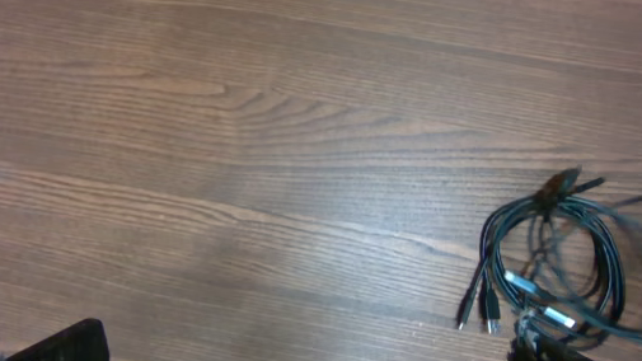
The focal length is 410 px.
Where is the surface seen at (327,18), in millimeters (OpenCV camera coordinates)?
(7, -176, 458)

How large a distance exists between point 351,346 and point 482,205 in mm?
193

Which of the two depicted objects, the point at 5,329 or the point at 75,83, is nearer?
the point at 5,329

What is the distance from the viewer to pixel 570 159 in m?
0.44

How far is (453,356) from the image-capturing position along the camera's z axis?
39.0 cm

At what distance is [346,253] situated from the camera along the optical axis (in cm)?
40.6

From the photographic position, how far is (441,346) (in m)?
0.39

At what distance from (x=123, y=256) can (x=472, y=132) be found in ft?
1.23

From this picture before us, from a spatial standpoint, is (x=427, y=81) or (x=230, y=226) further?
(x=427, y=81)

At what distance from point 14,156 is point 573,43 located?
0.61 metres

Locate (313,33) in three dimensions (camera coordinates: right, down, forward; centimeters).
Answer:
(-0.9, -15.8, 45.4)

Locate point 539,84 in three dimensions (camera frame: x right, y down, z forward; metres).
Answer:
(0.236, -0.103, 0.452)

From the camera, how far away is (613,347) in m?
0.40

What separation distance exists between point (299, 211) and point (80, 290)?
0.738 ft

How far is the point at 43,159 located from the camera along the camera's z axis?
0.41m

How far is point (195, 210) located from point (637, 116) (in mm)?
478

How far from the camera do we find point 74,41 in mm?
441

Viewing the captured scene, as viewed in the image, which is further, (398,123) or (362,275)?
(398,123)

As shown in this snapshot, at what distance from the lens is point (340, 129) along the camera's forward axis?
43.2 centimetres

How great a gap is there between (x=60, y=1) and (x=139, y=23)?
9.1 cm

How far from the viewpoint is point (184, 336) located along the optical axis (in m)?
0.38
